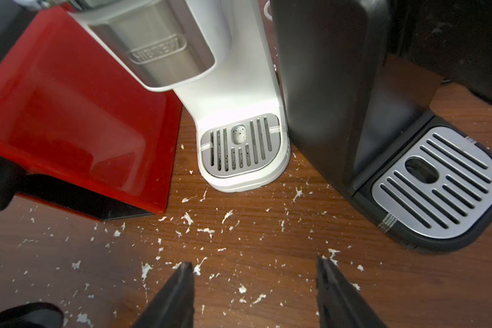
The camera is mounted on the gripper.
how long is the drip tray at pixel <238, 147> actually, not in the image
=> 0.102 metres
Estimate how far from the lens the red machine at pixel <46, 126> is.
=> 0.181 metres
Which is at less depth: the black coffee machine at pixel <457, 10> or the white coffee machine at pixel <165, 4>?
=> the black coffee machine
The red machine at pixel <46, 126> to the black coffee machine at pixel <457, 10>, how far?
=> 0.257 metres
